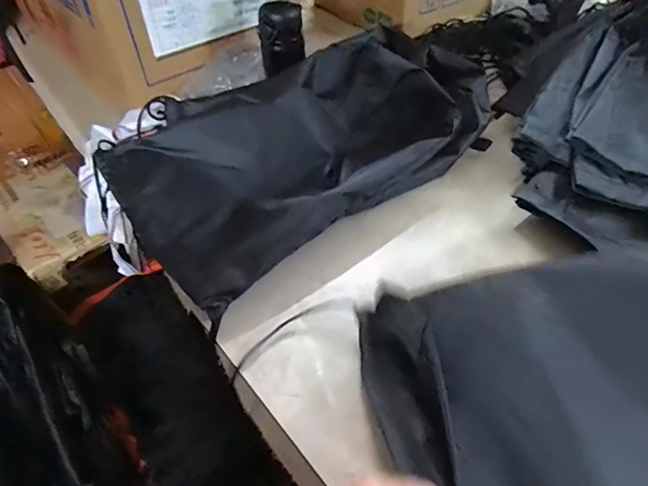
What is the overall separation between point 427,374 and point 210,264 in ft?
0.772

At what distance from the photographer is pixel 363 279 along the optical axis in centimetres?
47.3

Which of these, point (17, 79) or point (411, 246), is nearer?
point (411, 246)

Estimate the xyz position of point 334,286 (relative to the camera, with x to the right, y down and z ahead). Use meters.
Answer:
(0.011, 0.047, 0.465)

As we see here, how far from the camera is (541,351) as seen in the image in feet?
1.157

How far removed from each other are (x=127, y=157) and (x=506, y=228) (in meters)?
0.463

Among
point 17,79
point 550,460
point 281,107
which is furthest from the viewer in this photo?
point 17,79

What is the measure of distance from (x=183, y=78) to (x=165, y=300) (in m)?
0.488

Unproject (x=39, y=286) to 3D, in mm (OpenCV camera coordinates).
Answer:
(-549, 84, 842)

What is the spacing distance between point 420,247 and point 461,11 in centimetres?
63.5

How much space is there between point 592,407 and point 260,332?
28.2 centimetres

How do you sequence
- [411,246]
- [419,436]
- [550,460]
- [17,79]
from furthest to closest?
[17,79] > [411,246] > [419,436] > [550,460]

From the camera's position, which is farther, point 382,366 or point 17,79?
point 17,79

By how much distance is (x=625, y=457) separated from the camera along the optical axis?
29.9 centimetres

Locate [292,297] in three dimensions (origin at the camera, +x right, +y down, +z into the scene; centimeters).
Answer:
(-3.2, 5.6, 45.1)

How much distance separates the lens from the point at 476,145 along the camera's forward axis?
0.592m

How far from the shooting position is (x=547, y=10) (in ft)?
2.724

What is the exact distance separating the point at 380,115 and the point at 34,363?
0.695 meters

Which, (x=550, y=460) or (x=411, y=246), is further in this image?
(x=411, y=246)

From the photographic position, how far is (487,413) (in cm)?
32.2

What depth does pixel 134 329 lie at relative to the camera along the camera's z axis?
896mm

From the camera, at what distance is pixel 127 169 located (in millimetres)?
527

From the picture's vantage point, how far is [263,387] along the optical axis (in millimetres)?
390
